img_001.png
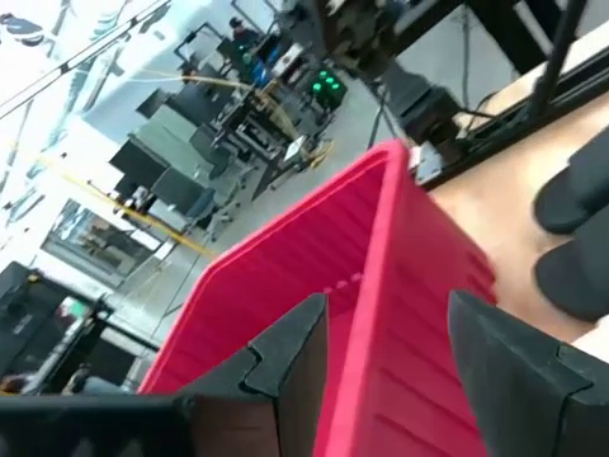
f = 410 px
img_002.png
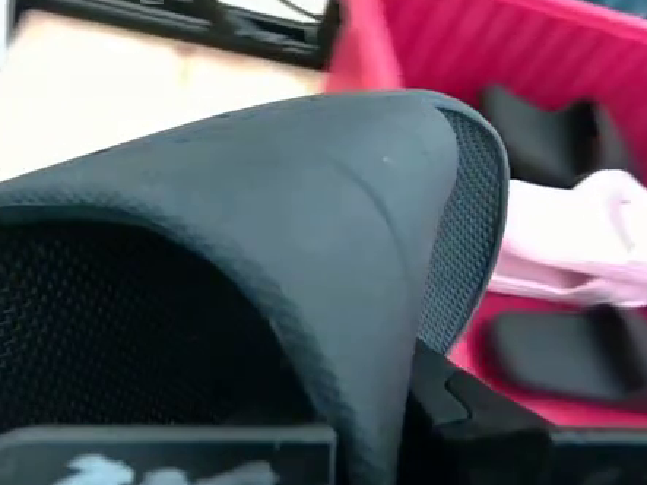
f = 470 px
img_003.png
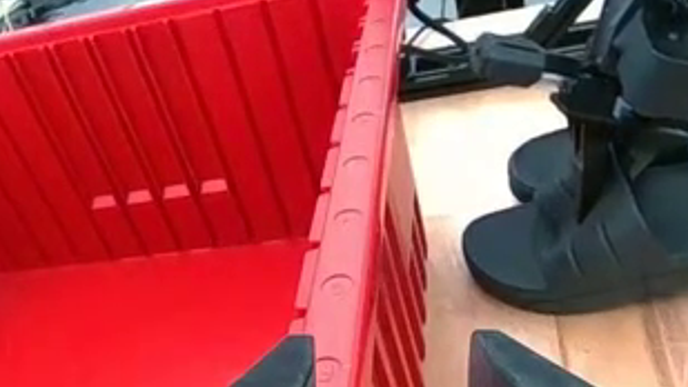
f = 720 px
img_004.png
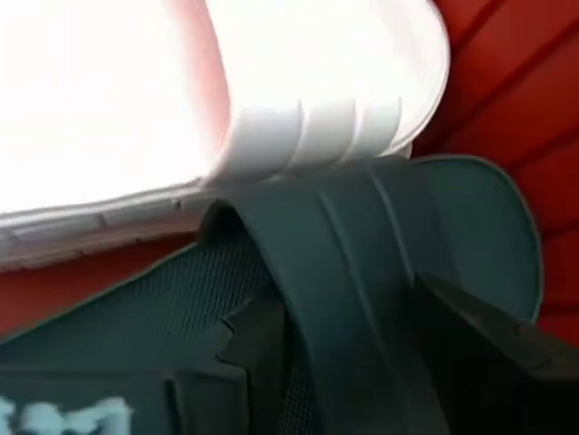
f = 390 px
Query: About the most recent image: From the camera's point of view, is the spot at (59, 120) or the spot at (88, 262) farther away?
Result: The spot at (88, 262).
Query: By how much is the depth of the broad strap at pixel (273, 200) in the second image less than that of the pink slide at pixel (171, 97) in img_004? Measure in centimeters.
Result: 6.1 centimetres.
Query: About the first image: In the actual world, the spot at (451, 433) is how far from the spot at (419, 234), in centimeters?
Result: 16.9 centimetres.
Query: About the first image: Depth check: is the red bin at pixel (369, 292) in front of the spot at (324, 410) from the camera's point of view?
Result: Yep.
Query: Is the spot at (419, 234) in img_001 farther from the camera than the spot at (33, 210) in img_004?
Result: Yep.
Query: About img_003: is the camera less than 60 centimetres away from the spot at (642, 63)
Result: Yep.
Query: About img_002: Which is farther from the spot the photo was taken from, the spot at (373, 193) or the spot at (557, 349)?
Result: The spot at (557, 349).
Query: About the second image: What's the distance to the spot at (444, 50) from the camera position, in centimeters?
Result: 46.6 centimetres.
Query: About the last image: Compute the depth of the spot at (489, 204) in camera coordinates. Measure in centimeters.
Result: 14.0 centimetres.
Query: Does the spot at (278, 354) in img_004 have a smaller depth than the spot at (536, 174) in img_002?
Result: Yep.
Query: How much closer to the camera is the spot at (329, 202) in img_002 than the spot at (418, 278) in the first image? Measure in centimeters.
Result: 26.0 centimetres.
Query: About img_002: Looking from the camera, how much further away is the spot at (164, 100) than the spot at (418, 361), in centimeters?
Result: 43.0 centimetres.
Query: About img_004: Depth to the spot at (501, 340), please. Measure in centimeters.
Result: 6.3 centimetres.
